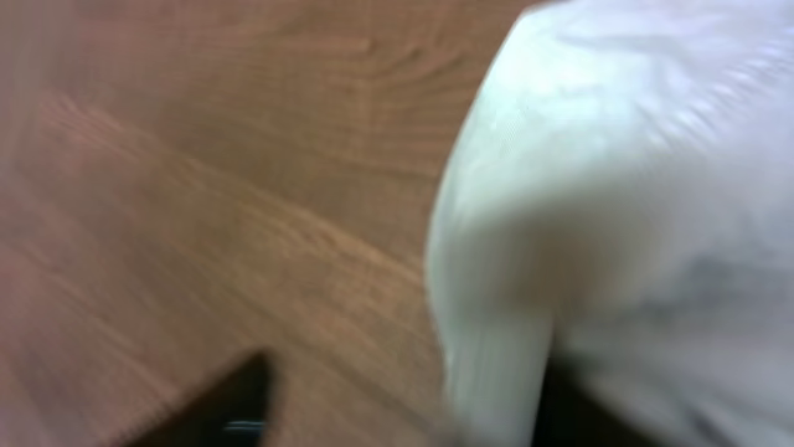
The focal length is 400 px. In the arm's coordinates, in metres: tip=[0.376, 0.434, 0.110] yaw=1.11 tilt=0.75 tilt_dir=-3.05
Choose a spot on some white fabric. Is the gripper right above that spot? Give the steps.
White fabric: at (613, 224)
Going straight down, the gripper lands at: (498, 333)
Gap right in the picture ≈ 0.055 m
Gap up in the picture ≈ 0.051 m
Picture right, in the arm's axes = (cos(yaw), sin(yaw)) = (cos(1.11), sin(1.11)) = (0.445, 0.896)
Picture up, in the arm's axes = (-sin(yaw), cos(yaw)) = (-0.896, 0.445)
Move = gap right * picture right + gap up * picture up = 0.055 * (0.445, 0.896) + 0.051 * (-0.896, 0.445) = (-0.021, 0.072) m
Goal = tip + move = (0.376, 0.434) + (-0.021, 0.072) = (0.355, 0.506) m
Distance to move = sqrt((-0.021)^2 + 0.072^2) = 0.075 m
Lined up (within 0.02 m)? 0.075 >= 0.02, so no
